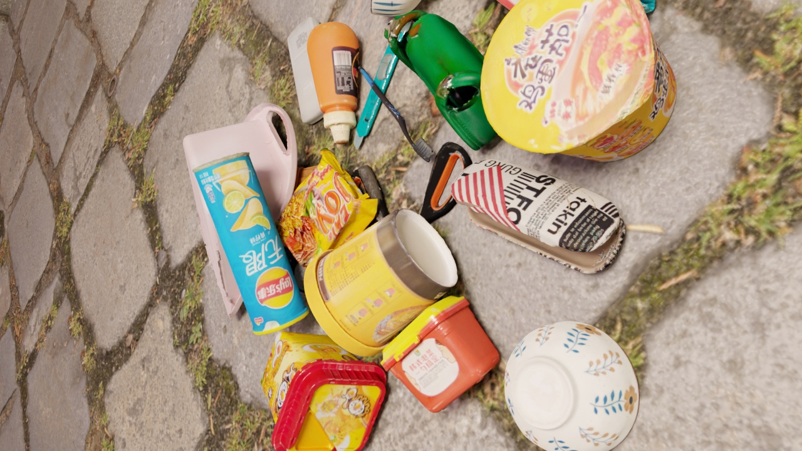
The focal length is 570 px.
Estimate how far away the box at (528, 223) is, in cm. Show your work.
Edge pixels: (459, 175), (621, 246)
True span parallel to the image plane ≈ 16.2 cm
Span in pixels = √((621 − 459)² + (246 − 175)²) = 177 px
Depth = focal length × true span ÷ span in pixels = 570 × 16.2 ÷ 177 = 52.2 cm
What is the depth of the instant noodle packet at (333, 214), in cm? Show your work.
Edge pixels: (285, 246), (353, 179)
True span parallel to the image plane ≈ 11.4 cm
Span in pixels = √((353 − 285)² + (246 − 179)²) = 95 px
Depth = focal length × true span ÷ span in pixels = 570 × 11.4 ÷ 95 = 68.4 cm
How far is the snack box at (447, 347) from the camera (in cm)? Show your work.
Edge pixels: (386, 370), (465, 297)
True span parallel to the image plane ≈ 10.3 cm
Span in pixels = √((465 − 386)² + (370 − 297)²) = 108 px
Depth = focal length × true span ÷ span in pixels = 570 × 10.3 ÷ 108 = 54.4 cm
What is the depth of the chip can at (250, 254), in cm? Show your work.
Edge pixels: (219, 159), (283, 328)
True span parallel to the image plane ≈ 21.8 cm
Span in pixels = √((283 − 219)² + (328 − 159)²) = 181 px
Depth = focal length × true span ÷ span in pixels = 570 × 21.8 ÷ 181 = 68.7 cm
